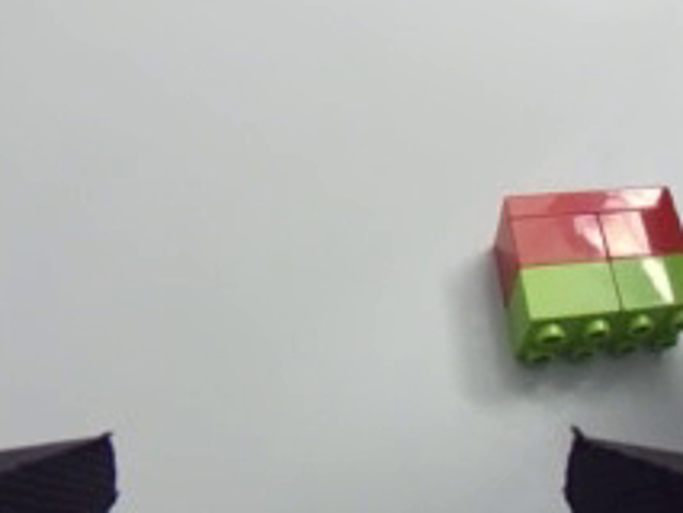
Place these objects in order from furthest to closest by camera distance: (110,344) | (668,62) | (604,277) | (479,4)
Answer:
(479,4), (668,62), (110,344), (604,277)

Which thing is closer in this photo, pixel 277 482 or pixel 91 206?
pixel 277 482

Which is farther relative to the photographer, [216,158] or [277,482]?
[216,158]

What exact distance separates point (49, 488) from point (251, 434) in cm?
15.7

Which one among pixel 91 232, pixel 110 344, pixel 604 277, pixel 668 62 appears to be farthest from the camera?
pixel 668 62

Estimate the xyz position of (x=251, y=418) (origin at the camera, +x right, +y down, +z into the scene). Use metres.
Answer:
(-0.031, 0.055, 0.244)

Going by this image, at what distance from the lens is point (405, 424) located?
0.240 metres

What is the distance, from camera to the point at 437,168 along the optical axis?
0.292 m

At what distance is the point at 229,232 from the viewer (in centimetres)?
28.2

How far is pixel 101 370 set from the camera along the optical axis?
0.839 feet

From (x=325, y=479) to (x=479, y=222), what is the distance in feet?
0.373

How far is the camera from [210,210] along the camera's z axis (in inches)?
11.34

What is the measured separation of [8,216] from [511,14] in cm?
25.3

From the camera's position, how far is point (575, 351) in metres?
0.243

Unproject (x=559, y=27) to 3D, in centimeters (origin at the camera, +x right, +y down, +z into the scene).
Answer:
(10.6, -11.1, 33.2)

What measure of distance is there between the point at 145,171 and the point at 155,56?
0.071m

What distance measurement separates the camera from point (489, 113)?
0.306 metres

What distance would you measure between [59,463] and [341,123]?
9.23 inches

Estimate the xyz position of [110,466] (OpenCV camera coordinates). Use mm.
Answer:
(-37, 33, 109)

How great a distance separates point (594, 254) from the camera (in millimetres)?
233

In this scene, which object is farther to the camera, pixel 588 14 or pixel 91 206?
pixel 588 14

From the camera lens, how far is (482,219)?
0.278 m
